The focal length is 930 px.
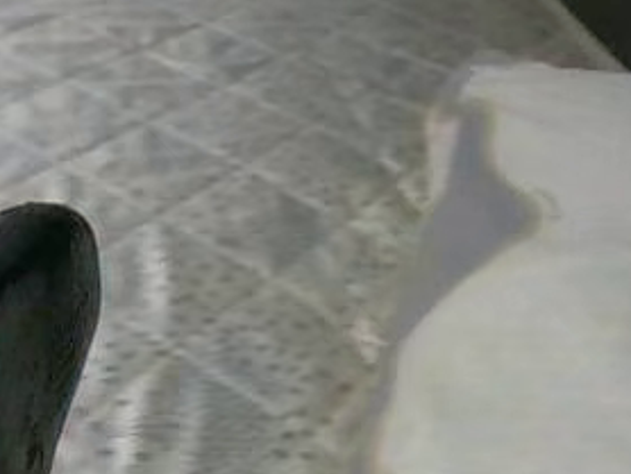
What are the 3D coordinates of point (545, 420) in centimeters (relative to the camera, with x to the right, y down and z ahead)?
(9.1, 7.3, 36.7)

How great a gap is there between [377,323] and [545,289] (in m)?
0.206

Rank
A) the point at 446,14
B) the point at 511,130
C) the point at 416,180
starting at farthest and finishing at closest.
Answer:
the point at 446,14 > the point at 416,180 > the point at 511,130

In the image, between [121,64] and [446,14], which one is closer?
[121,64]

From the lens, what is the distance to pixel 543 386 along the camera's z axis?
14.99 inches

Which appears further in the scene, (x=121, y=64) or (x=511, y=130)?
(x=121, y=64)

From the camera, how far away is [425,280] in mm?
476

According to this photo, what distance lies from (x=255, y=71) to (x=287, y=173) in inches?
6.48

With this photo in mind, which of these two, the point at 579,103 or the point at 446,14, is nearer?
the point at 579,103

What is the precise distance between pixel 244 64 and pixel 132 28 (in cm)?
12.0

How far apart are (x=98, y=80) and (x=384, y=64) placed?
0.915ft

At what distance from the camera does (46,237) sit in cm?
9.0

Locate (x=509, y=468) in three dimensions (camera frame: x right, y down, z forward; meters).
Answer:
(0.074, 0.088, 0.355)

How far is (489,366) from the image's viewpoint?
39.9 centimetres

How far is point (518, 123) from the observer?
576mm

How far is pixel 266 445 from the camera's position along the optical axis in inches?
20.59

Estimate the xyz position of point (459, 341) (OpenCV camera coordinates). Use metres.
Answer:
(0.065, 0.047, 0.418)

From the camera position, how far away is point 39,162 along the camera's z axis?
699 millimetres

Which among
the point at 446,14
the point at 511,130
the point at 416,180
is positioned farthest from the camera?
the point at 446,14

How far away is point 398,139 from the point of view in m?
0.799

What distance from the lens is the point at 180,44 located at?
0.880 meters

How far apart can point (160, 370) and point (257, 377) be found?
0.190 feet

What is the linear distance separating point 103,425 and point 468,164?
25.7cm
